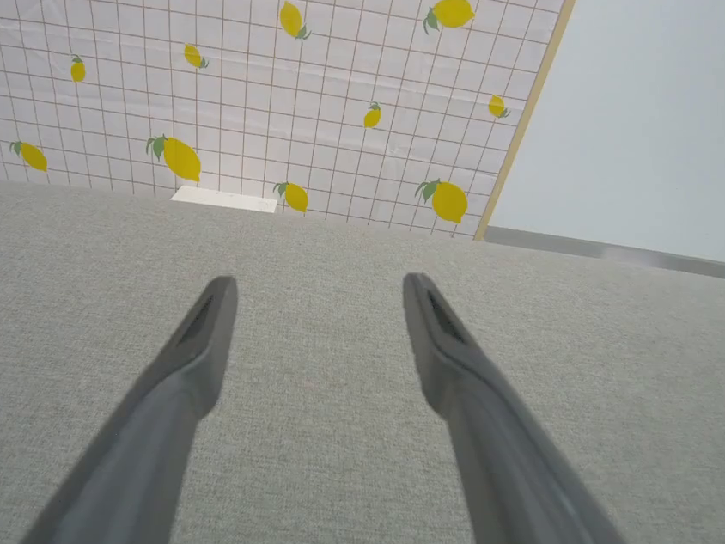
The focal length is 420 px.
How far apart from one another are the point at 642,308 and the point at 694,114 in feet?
3.128

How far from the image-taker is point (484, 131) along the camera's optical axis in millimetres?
884

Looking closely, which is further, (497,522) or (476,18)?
(476,18)

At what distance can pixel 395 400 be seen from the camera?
24.5 cm

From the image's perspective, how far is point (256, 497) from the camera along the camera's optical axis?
0.182 meters

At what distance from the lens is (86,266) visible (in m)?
0.282

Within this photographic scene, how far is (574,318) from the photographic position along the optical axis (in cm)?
35.8

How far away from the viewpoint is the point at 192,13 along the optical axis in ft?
2.365

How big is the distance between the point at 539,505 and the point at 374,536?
142 millimetres

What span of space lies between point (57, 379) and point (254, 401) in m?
0.106

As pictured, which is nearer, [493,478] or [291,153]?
[493,478]

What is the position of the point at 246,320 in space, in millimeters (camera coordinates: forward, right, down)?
(270, -76, 32)

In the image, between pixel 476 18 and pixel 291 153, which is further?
pixel 291 153

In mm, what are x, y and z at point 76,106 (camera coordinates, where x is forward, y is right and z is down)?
(796, -603, -351)

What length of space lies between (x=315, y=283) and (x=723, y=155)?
127.4cm

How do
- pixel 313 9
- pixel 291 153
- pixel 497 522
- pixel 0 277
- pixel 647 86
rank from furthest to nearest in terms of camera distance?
pixel 647 86 → pixel 291 153 → pixel 313 9 → pixel 0 277 → pixel 497 522

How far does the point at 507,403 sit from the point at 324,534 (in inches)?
5.37

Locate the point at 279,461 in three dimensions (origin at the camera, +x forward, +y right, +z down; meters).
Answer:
(0.198, -0.040, 0.090)

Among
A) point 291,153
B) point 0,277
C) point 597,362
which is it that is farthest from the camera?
point 291,153

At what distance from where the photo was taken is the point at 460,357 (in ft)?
0.308

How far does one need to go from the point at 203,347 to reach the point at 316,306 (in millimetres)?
217

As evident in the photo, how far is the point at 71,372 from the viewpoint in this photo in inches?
8.18

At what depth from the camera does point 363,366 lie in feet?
0.856
